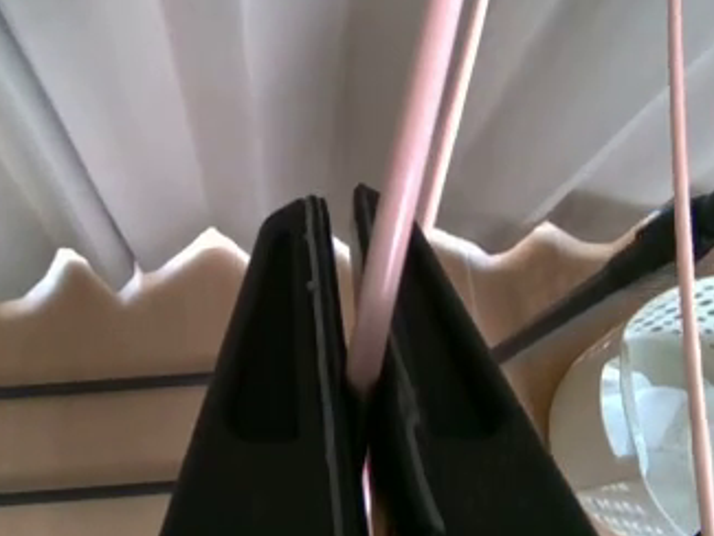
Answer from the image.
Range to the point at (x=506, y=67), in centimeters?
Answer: 83.1 centimeters
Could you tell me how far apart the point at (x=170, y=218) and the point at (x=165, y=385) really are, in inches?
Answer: 11.9 inches
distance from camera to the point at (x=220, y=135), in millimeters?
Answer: 810 millimeters
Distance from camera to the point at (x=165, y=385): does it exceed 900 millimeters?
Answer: yes
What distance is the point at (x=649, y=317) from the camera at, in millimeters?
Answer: 1158 millimeters
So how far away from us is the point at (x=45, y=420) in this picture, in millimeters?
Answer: 1119 millimeters
